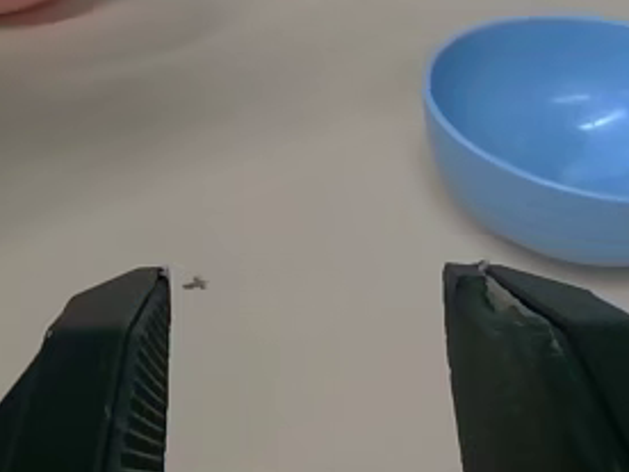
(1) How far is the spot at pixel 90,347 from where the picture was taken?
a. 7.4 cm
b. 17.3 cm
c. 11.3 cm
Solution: a
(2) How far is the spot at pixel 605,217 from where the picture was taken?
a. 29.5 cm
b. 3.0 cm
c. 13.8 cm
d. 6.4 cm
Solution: a
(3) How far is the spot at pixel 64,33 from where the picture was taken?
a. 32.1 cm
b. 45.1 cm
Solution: b
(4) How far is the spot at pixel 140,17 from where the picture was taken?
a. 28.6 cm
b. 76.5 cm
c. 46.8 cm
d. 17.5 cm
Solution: c
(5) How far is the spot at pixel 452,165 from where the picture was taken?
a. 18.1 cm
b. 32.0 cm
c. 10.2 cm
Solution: b
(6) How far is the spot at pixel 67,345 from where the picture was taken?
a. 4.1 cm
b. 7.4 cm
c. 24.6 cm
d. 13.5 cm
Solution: b
